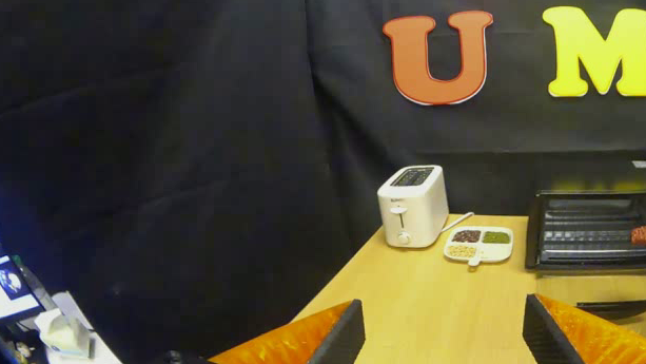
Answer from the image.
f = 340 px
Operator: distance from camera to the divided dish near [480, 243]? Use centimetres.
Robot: Around 66.0 centimetres.
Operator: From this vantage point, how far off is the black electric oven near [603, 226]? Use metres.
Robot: Around 0.511 metres.
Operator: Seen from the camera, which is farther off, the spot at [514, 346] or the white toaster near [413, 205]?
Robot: The white toaster near [413, 205].
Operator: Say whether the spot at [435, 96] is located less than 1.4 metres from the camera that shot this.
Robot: Yes.
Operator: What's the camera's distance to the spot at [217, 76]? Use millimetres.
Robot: Around 779 millimetres.
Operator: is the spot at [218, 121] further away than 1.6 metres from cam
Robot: No.
